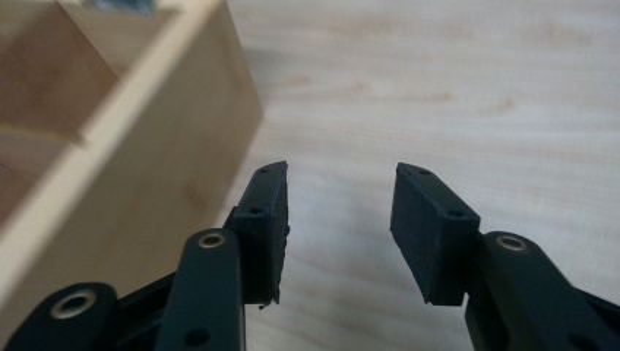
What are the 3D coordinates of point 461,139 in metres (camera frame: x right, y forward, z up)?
(0.078, 0.164, 0.018)

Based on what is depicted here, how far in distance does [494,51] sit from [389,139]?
0.314ft

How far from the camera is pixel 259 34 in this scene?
233 mm

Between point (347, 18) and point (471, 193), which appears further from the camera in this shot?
point (347, 18)

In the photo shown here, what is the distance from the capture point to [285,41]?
0.736 ft

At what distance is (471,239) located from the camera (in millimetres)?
71

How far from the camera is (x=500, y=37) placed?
0.202 meters

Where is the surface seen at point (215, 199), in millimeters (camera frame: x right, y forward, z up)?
(-45, 152, -12)

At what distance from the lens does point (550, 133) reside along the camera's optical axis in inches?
6.27

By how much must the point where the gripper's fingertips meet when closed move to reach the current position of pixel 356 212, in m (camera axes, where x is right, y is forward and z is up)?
(0.013, 0.037, -0.011)

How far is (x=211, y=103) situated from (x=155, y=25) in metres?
0.041

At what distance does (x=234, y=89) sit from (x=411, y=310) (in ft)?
0.406

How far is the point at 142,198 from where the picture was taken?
0.106 meters

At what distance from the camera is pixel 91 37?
15.3cm

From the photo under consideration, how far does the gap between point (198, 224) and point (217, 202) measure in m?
0.016

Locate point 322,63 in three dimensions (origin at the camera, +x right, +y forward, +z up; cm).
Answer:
(0.8, 20.7, 7.3)

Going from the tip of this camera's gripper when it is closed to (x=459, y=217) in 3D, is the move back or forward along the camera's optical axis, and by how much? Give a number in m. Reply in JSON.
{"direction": "back", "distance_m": 0.040}

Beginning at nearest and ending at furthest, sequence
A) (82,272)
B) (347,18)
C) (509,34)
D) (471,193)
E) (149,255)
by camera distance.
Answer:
(82,272) → (149,255) → (471,193) → (509,34) → (347,18)

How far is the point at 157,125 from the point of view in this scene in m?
0.106

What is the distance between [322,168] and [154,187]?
3.19 inches

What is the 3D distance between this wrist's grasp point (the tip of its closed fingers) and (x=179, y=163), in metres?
0.060

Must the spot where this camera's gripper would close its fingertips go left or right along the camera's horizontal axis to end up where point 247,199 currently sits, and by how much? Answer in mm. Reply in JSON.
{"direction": "left", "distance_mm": 24}

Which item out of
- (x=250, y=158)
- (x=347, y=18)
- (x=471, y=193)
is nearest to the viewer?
(x=471, y=193)

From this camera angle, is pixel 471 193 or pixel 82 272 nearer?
pixel 82 272

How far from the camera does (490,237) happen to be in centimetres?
7.0

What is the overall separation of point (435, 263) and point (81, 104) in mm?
178

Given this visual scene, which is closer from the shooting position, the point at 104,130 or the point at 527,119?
the point at 104,130
